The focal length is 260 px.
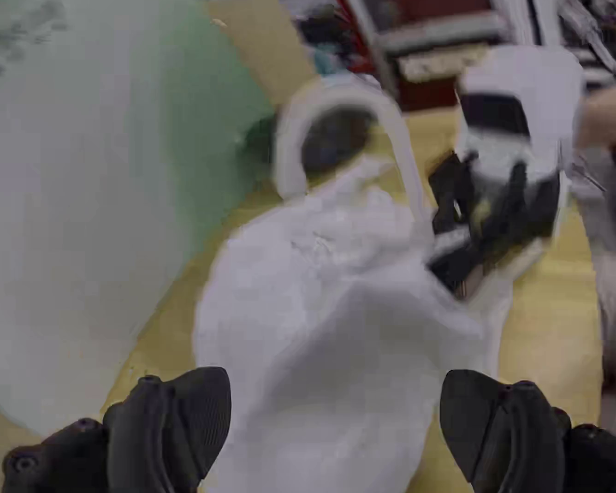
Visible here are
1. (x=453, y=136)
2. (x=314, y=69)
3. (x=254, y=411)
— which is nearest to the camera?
(x=254, y=411)

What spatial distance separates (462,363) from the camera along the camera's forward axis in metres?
0.202

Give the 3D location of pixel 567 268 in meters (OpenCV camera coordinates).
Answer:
(0.286, 0.023, 0.192)

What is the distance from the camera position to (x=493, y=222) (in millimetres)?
124

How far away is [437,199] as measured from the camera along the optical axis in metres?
0.162

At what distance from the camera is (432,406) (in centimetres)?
19.2

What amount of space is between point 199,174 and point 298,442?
0.631 m

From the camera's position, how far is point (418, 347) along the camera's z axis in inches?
9.12

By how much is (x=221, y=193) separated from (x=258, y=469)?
0.641m

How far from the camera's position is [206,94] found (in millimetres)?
621

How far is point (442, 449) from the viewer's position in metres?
0.162

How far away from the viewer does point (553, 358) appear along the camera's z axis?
155mm

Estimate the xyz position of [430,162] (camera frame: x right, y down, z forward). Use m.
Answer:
(0.217, -0.153, 0.420)

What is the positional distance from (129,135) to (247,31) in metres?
0.590

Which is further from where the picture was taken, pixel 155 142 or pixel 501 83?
pixel 155 142

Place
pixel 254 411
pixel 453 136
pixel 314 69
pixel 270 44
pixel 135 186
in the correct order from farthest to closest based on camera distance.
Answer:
pixel 314 69
pixel 270 44
pixel 135 186
pixel 453 136
pixel 254 411

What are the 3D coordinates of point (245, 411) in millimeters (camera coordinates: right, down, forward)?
(-80, 197, 271)

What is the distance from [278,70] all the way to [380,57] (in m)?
0.567

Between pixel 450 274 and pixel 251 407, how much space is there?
0.269m

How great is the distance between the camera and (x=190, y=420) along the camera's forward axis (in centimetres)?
6.6

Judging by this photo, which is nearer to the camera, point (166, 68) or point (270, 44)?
point (166, 68)

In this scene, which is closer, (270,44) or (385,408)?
(385,408)

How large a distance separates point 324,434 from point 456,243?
22.1cm
